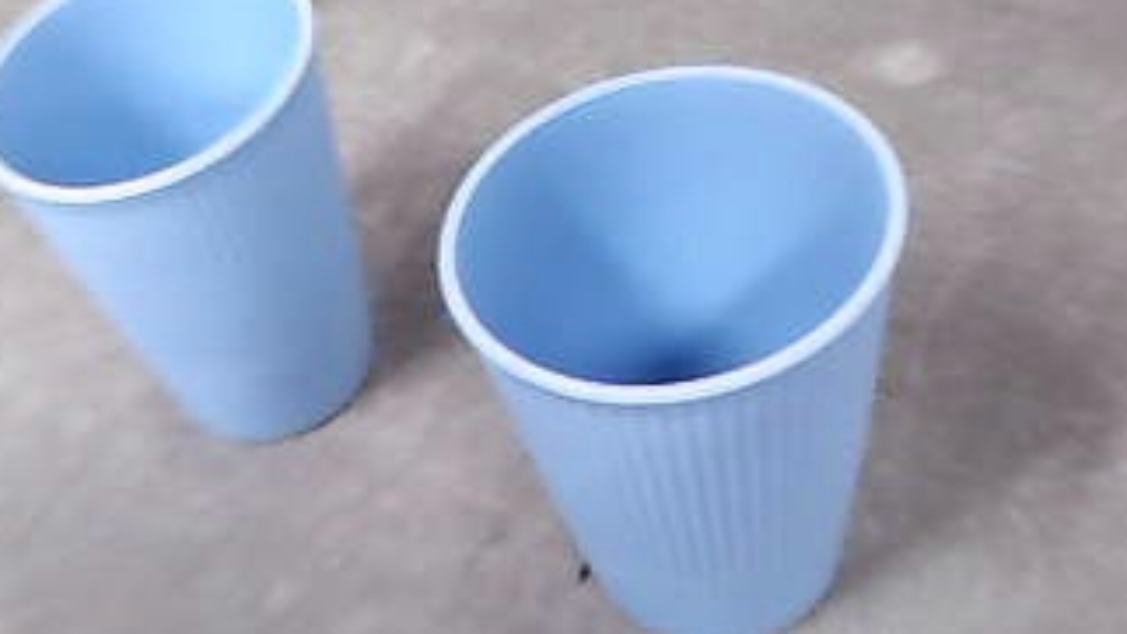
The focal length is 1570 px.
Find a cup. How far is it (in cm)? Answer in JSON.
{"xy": [666, 257], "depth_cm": 33.5}
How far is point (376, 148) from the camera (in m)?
0.475
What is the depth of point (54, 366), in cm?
45.7
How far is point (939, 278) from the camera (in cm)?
39.0
